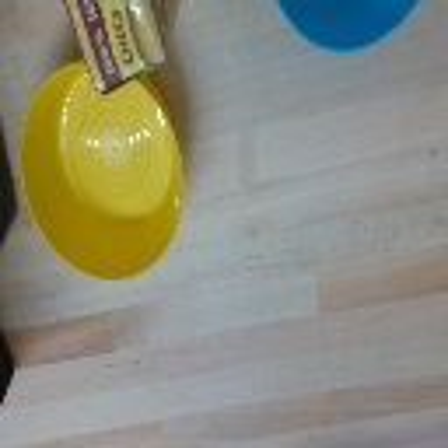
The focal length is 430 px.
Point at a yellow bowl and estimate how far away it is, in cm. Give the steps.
Pixel: (103, 166)
Edge pixels: (22, 171), (180, 171)
Size in pixels = 180 - 22 = 158 px
True size ≈ 12.4 cm
Depth = focal length × true size / size in pixels = 430 × 12.4 / 158 = 33.7 cm
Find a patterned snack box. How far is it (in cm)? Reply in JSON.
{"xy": [120, 36], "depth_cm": 21.8}
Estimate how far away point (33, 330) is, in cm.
41.7
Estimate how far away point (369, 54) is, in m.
0.33
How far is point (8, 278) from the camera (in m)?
0.40
